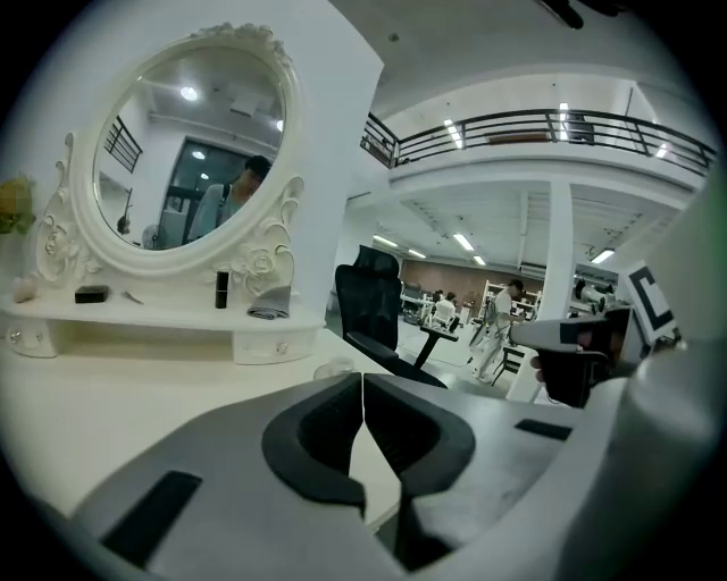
Relative to the camera, the spot at pixel 507,202 sits at a depth of 2.03m.
Of the spot at pixel 280,184 and the spot at pixel 514,368, the lower depth value goes to the spot at pixel 280,184.
Of the spot at pixel 503,225 and the spot at pixel 508,306, the one nearer the lens is the spot at pixel 508,306.
The spot at pixel 268,371 has a depth from the camera of 0.28m.
A string stretched from the spot at pixel 503,225 to the spot at pixel 280,184 would measure 3.98m.
